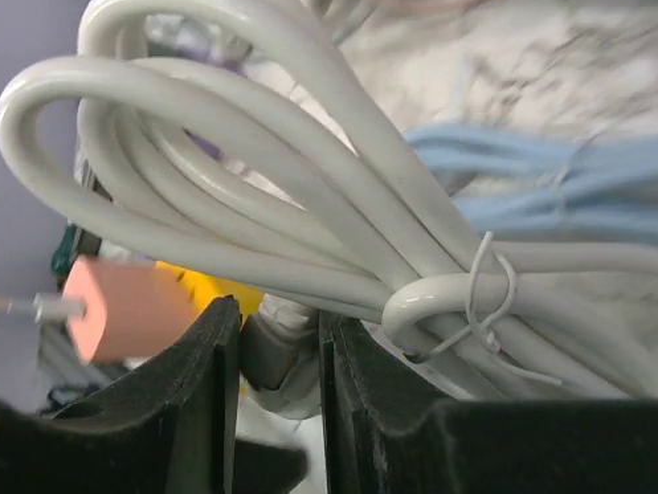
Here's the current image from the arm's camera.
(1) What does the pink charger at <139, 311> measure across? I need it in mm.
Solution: 41 mm
